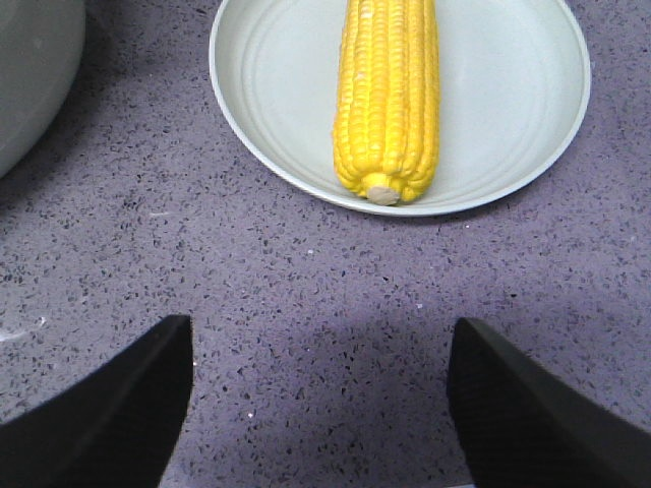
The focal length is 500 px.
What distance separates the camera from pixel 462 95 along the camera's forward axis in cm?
27.8

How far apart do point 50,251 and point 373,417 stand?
0.166m

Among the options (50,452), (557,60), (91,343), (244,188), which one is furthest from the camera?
(557,60)

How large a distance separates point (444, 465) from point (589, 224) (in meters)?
0.136

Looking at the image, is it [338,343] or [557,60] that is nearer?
[338,343]

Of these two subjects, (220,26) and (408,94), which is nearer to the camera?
(408,94)

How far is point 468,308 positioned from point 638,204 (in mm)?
107

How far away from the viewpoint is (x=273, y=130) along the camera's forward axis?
10.14 inches

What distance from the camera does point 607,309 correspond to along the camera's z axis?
23.2cm

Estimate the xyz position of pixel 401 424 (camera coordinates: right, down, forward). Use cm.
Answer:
(3.1, 8.2, 20.9)

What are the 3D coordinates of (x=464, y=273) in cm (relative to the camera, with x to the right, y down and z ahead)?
(6.5, 2.2, 23.7)

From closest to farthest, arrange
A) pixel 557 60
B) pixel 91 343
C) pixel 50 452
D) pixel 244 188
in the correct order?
pixel 50 452 → pixel 91 343 → pixel 244 188 → pixel 557 60

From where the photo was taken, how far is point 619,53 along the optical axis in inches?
11.81

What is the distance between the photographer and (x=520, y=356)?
0.095 metres

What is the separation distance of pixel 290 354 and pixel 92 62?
0.657 feet

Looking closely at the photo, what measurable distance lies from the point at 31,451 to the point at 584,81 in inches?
10.76

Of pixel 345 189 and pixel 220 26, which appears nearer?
pixel 345 189

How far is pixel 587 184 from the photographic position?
0.853ft

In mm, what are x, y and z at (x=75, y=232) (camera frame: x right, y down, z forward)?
(-119, 3, 242)

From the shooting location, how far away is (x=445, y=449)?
206 mm

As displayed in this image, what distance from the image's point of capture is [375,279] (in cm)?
23.4

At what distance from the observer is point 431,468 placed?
203 millimetres

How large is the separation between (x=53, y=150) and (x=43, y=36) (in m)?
0.057
